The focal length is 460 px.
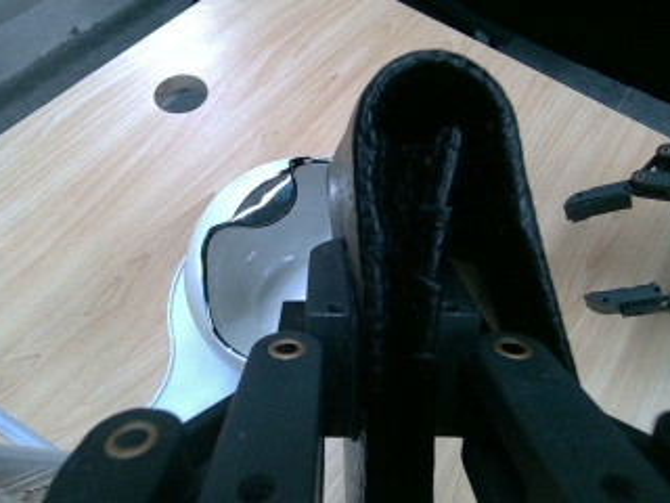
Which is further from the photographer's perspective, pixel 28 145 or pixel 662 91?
pixel 662 91

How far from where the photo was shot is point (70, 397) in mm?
295

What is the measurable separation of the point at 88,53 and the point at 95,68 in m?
0.059

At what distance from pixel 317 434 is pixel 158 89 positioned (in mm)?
434

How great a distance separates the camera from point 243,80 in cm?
42.9

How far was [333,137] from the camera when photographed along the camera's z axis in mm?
404

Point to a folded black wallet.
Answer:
(438, 179)

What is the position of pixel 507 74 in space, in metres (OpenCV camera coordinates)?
(0.172, -0.176, 0.453)

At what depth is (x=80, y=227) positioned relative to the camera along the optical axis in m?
0.351

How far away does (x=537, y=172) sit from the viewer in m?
0.401

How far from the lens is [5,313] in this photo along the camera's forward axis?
0.318 meters

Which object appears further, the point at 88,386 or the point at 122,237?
the point at 122,237

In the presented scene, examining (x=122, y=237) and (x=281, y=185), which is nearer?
(x=281, y=185)

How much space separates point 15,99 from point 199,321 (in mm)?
1251

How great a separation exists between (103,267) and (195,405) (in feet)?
0.434

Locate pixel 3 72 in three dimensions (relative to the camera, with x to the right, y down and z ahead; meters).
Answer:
(-0.878, -0.474, 1.176)

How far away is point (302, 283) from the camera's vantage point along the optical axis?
0.320m

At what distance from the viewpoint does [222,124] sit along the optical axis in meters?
0.404

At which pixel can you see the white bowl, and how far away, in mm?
(250,260), 302 mm
